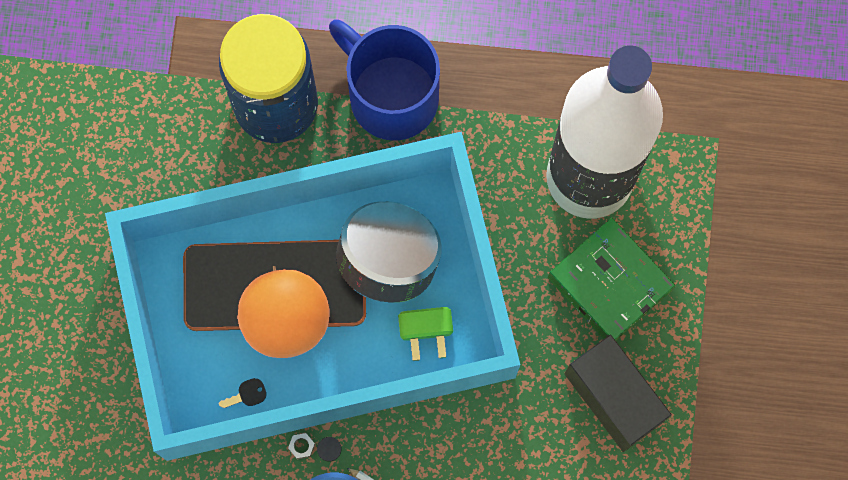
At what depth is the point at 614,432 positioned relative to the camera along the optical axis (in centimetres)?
145.5

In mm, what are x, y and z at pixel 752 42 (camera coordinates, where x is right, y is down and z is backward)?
(412, -248, -2221)

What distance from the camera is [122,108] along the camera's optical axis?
1545 millimetres

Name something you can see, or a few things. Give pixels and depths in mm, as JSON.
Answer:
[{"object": "coin", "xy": [329, 449], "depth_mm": 1478}, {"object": "charger", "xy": [426, 328], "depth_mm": 1483}]

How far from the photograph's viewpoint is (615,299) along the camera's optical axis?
4.860 feet

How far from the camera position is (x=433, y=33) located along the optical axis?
222.2cm

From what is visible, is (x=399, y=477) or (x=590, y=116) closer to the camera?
(x=590, y=116)

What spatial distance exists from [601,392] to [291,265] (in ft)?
0.933

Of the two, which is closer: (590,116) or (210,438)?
(590,116)

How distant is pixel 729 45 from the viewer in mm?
2220

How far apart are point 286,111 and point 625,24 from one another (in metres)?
0.870

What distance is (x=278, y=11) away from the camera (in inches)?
87.72

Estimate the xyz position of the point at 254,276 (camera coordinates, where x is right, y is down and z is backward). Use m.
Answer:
(-0.144, 0.031, -1.501)

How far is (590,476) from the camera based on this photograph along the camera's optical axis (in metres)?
1.475

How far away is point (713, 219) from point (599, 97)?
0.269m

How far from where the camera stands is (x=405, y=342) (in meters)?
1.497

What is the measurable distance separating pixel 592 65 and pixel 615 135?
24.9 cm
